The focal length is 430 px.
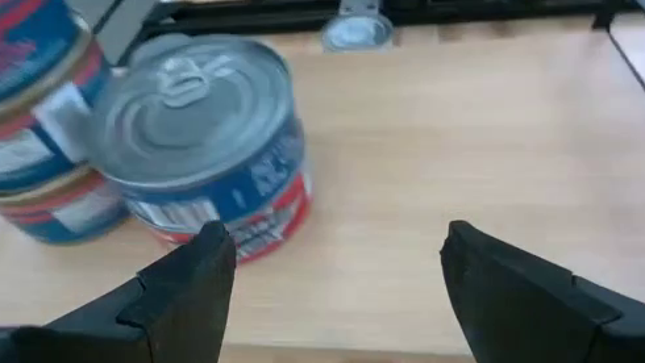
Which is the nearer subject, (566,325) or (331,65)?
(566,325)

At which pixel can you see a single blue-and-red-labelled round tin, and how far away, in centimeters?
(203, 144), 14.8 centimeters

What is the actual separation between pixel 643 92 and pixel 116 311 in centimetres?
25.7

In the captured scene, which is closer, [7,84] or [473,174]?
[7,84]

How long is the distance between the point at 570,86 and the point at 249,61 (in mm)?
172

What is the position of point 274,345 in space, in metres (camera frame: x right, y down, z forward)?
(-0.018, 0.061, 0.160)

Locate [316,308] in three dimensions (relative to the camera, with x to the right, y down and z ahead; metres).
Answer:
(-0.003, 0.050, 0.168)

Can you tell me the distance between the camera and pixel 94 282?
0.606 feet

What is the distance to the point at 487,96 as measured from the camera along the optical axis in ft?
0.77

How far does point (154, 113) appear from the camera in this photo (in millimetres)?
161

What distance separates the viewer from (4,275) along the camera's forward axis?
0.19 m

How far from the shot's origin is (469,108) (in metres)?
0.23

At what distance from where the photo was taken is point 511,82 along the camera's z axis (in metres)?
0.24

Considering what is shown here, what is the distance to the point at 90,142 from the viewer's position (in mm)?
157

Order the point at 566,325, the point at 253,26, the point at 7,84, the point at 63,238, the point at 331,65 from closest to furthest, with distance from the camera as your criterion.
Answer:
the point at 566,325 < the point at 7,84 < the point at 63,238 < the point at 331,65 < the point at 253,26

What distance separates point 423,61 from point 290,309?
171 millimetres

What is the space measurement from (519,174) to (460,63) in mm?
87

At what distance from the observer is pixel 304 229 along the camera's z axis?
19.2cm
